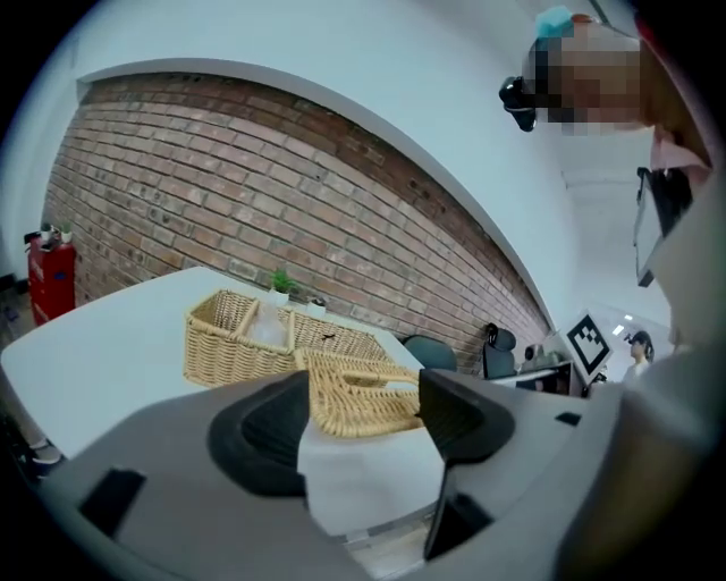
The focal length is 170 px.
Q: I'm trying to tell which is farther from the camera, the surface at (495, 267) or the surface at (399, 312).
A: surface at (495, 267)
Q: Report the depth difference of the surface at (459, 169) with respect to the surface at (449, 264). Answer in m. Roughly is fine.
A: -0.26
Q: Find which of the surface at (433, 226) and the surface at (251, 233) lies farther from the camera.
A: surface at (433, 226)
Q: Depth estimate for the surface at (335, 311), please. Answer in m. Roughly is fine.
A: 0.65
